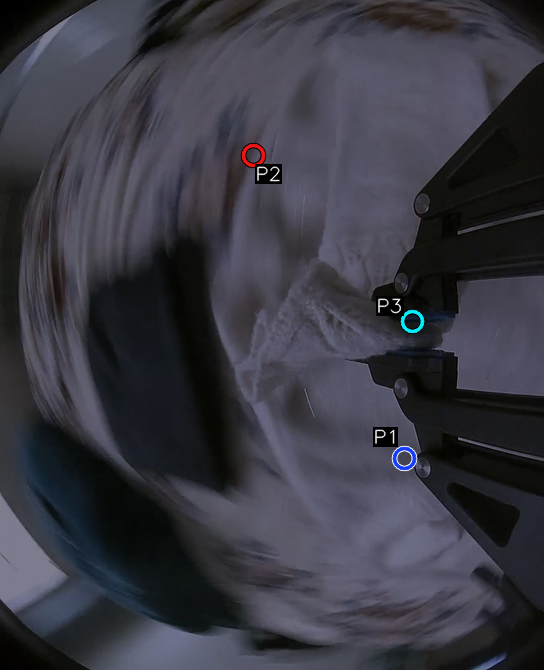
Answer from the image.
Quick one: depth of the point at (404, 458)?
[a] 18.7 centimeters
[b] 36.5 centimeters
a
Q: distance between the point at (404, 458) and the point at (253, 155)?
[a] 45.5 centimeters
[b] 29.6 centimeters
b
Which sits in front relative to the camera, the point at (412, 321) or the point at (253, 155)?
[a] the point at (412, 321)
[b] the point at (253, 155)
a
